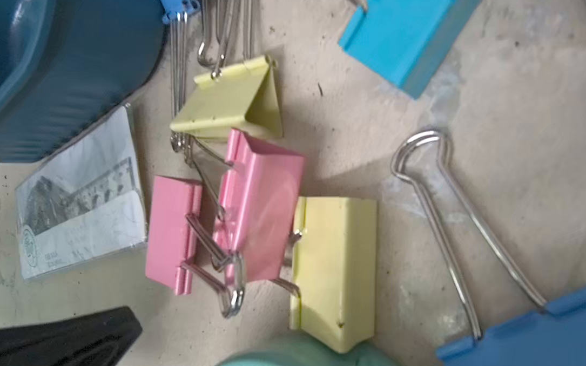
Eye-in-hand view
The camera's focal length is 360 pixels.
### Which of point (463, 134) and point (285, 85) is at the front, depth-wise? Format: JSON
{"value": "point (463, 134)"}

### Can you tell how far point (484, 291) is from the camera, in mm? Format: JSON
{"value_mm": 116}

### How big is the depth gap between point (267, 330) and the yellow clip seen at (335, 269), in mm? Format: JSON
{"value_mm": 45}

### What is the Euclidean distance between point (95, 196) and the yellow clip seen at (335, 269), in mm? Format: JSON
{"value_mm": 225}

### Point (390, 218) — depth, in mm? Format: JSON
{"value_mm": 139}

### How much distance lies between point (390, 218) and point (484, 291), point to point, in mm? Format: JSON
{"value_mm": 41}

